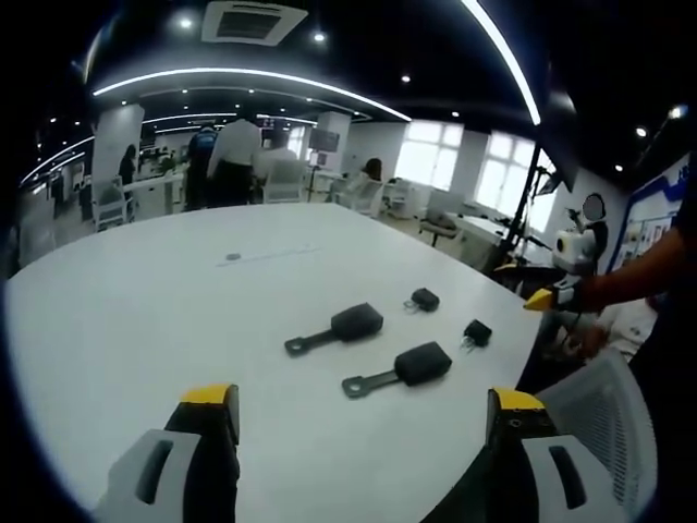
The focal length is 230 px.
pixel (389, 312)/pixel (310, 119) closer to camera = pixel (389, 312)
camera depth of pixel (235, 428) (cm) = 7.4
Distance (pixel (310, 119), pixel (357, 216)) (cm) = 661.9
